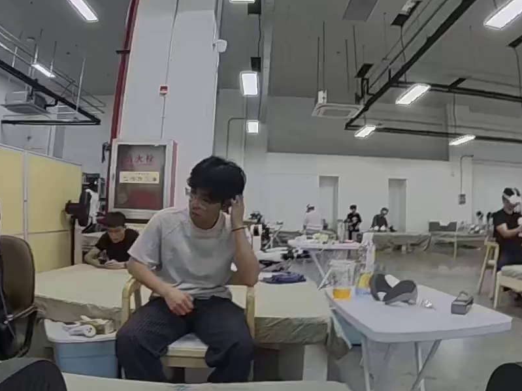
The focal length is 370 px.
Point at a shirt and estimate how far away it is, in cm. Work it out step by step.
Location: (190, 258)
Endpoints: (133, 245), (234, 256)
Apparent span = √((234 - 133)² + (256 - 245)²) = 102 px
True span ≈ 44.6 cm
Distance = focal length · true span / apparent span = 370 · 44.6 / 102 = 161.8 cm
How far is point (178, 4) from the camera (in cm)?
421.1
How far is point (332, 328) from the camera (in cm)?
177.0
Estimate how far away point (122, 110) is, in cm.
403.5
